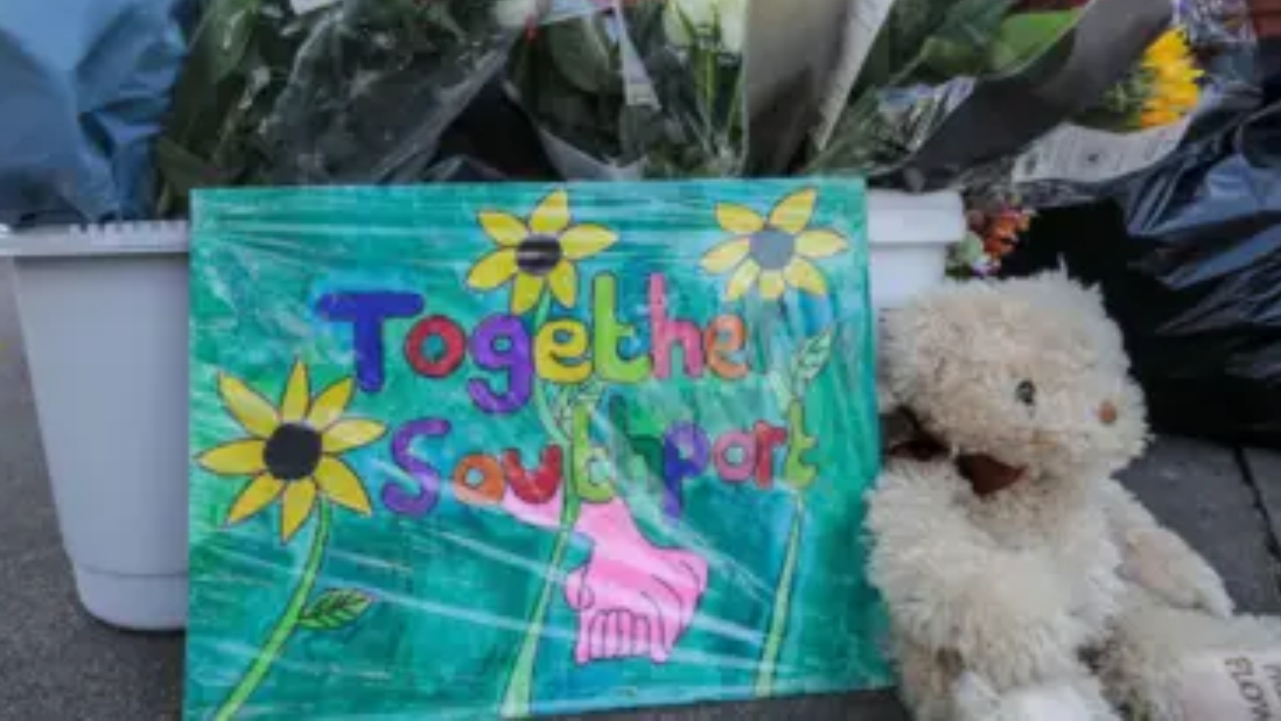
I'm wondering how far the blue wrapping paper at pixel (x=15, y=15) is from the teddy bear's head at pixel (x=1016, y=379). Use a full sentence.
distance from the teddy bear's head at pixel (x=1016, y=379) to the blue wrapping paper at pixel (x=15, y=15) is roughly 62 cm
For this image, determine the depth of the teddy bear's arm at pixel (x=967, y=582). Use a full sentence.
The estimated depth of the teddy bear's arm at pixel (x=967, y=582) from the camera is 77 cm.
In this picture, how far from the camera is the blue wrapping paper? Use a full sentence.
The camera is separated from the blue wrapping paper by 82 cm.
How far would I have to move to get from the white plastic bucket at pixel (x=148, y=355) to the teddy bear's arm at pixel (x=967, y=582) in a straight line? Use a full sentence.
The teddy bear's arm at pixel (x=967, y=582) lies at a distance from the white plastic bucket at pixel (x=148, y=355) of about 50 cm.
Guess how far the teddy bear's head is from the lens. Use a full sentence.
The estimated depth of the teddy bear's head from the camera is 83 cm.
